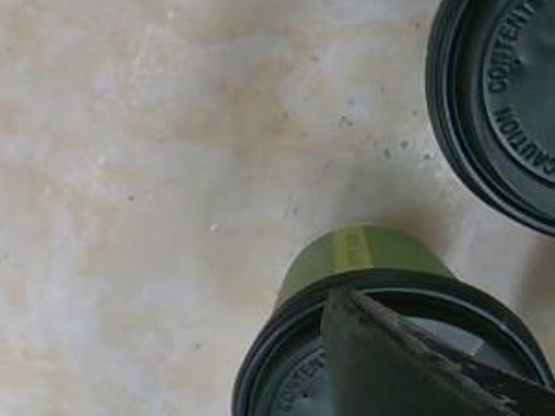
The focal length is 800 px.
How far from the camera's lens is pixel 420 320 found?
8.83 inches

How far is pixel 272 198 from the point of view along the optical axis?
337mm

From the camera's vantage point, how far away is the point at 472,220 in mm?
338

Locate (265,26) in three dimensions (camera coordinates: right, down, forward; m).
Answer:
(-0.006, -0.071, 0.320)

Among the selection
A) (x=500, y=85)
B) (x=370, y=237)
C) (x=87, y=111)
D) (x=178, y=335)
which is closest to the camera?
(x=500, y=85)

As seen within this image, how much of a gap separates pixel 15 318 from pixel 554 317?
22.7 centimetres

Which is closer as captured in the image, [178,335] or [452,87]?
[452,87]

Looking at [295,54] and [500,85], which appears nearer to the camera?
[500,85]

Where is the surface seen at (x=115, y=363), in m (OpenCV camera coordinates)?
(-0.074, 0.071, 0.358)

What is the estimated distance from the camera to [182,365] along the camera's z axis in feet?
1.17

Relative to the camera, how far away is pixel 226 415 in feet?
1.19

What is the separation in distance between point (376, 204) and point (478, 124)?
128mm

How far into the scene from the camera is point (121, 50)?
0.32 meters

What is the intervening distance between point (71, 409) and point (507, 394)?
29.9 centimetres

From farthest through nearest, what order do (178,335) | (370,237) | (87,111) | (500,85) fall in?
(178,335)
(87,111)
(370,237)
(500,85)

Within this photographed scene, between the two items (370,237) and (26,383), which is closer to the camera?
(370,237)

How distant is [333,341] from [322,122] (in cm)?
18.8

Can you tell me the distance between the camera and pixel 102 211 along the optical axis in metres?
0.34

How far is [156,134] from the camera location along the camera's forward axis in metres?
0.33

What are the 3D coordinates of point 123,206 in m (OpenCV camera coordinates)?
(-0.067, -0.001, 0.339)

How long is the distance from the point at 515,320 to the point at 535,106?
6.0 centimetres

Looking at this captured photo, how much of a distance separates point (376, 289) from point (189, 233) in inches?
5.14

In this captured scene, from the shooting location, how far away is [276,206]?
0.34 meters
